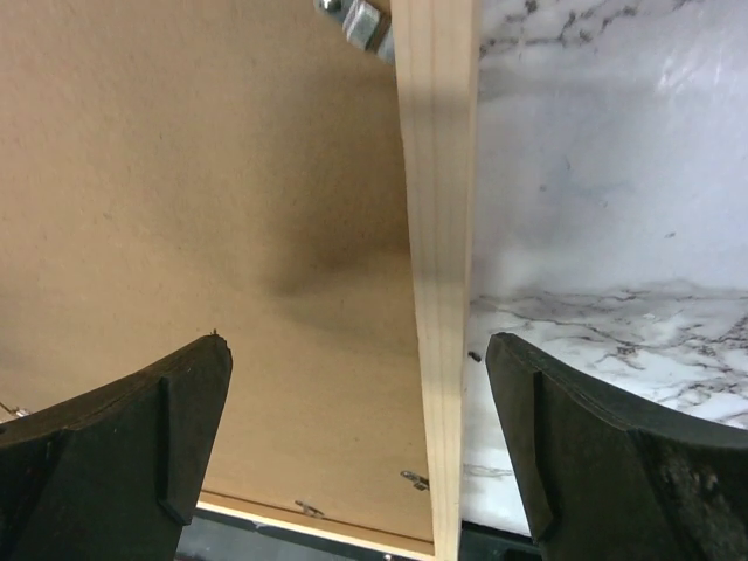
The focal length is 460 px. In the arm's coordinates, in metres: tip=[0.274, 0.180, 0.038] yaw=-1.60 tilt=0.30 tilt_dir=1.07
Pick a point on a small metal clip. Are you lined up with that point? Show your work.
Small metal clip: at (418, 482)
Spot straight below the gripper: (374, 303)
Gap right in the image ≈ 0.023 m
Gap up in the image ≈ -0.127 m
Image right, in the arm's axes = (cos(yaw), sin(yaw)) = (cos(-1.60), sin(-1.60)) = (-0.029, -1.000)
Image up, in the arm's axes = (-sin(yaw), cos(yaw)) = (1.000, -0.029)
Move = gap right × image right + gap up × image up = 0.023 × (-0.029, -1.000) + (-0.127) × (1.000, -0.029) = (-0.128, -0.019) m
Goal = tip + move = (0.274, 0.180) + (-0.128, -0.019) = (0.146, 0.161) m
Distance to move = √((-0.128)² + (-0.019)²) = 0.129 m
Lined up (within 0.02 m)? 0.129 ≥ 0.02, so no
